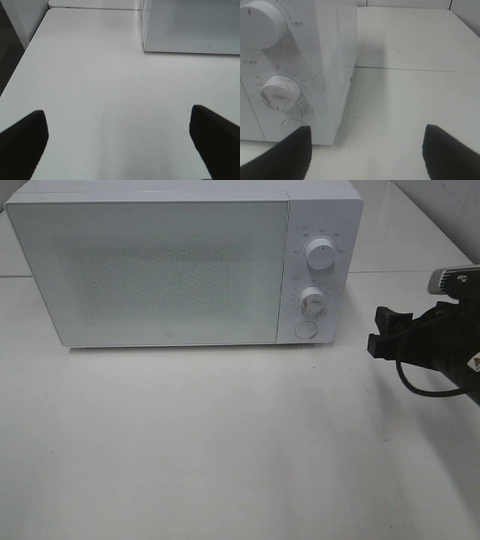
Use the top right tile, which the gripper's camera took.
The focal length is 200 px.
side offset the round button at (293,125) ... Left: 0.090 meters
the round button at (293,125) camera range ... 0.253 meters
